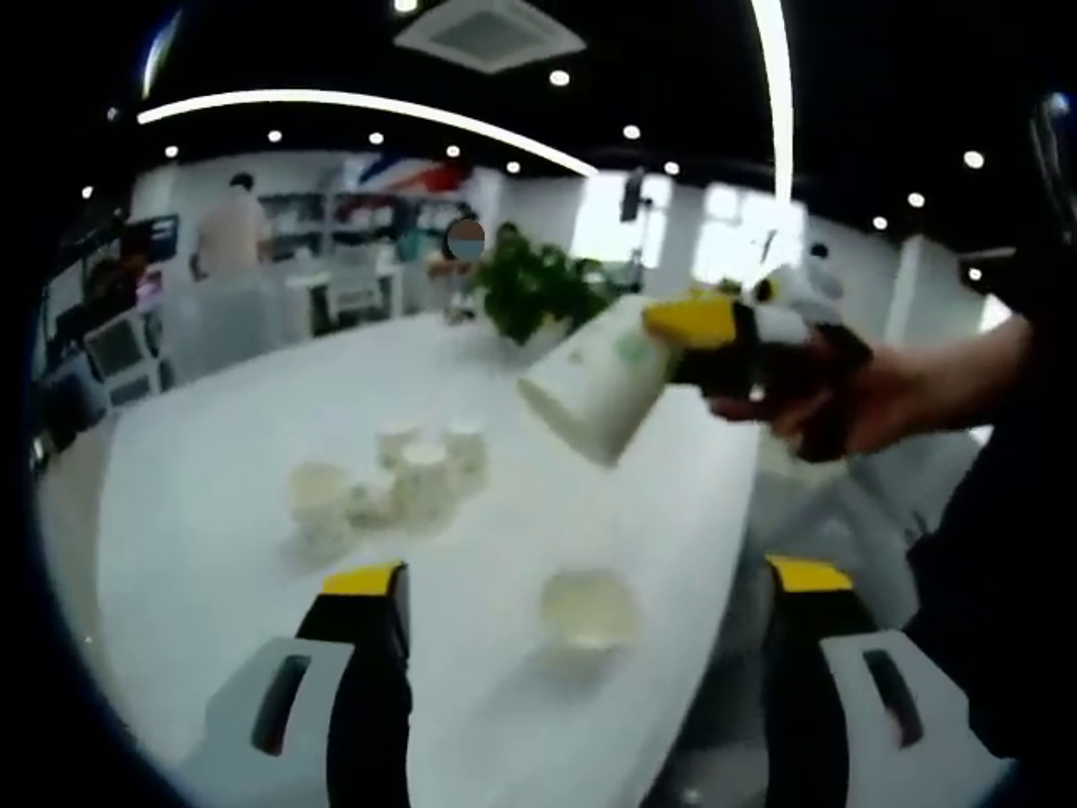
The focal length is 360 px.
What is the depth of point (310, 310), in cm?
212.9
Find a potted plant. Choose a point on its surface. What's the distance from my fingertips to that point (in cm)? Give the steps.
Where the fingertips would meet: pixel (568, 552), depth ≈ 12.4 cm
Potted plant: pixel (535, 287), depth ≈ 73.3 cm
Forward = object depth - fingertip depth = 73.3 - 12.4 = 60.9 cm
Right of the fingertips ≈ -8.3 cm
Down from the fingertips ≈ -32.3 cm
Straight-line distance = √(forward² + right² + down²) = √(60.9² + (-8.3)² + (-32.3)²) = 69.4 cm
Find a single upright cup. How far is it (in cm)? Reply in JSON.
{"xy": [588, 611], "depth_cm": 22.0}
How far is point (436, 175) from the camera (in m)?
4.482
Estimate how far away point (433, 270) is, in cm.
153.1
